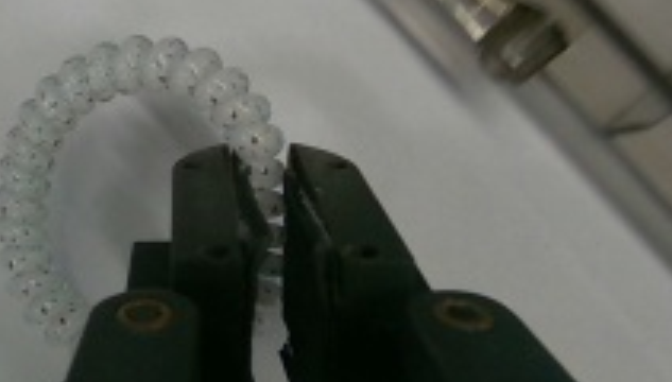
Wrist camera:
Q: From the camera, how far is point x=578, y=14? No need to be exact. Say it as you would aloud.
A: twelve centimetres
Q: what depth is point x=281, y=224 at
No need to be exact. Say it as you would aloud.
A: ten centimetres
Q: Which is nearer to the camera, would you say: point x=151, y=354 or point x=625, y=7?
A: point x=151, y=354
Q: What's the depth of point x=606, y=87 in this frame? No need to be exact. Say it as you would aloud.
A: thirteen centimetres
